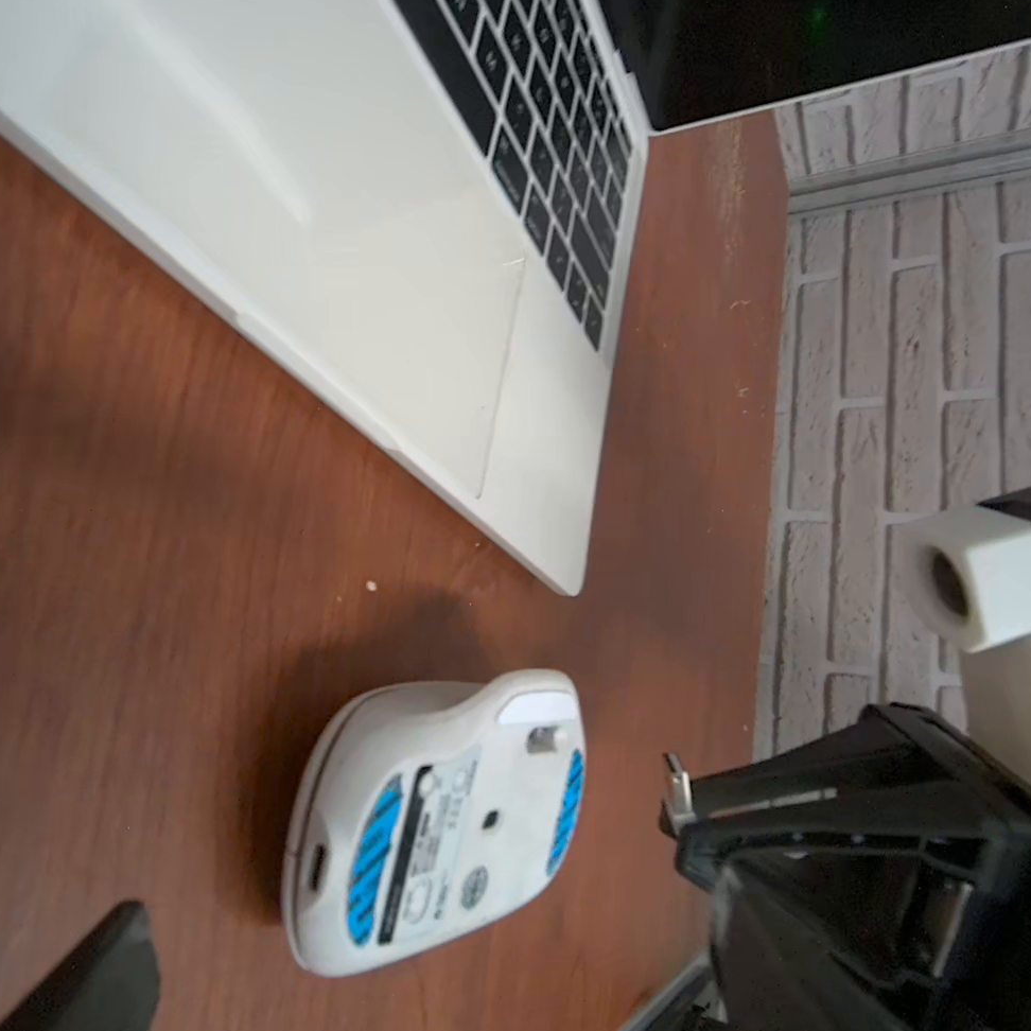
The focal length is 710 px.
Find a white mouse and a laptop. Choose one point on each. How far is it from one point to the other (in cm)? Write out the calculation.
White mouse: pixel (435, 816), depth ≈ 15.7 cm
Laptop: pixel (344, 73), depth ≈ 15.5 cm
Gap across the image ≈ 15.3 cm
Depth gap = 15.7 − 15.5 = 0.2 cm
Distance = √(gap across the image² + depth gap²) = √(15.3² + 0.2²) = 15.3 cm
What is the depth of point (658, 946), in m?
0.410
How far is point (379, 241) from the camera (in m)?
0.168
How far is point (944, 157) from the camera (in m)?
0.741
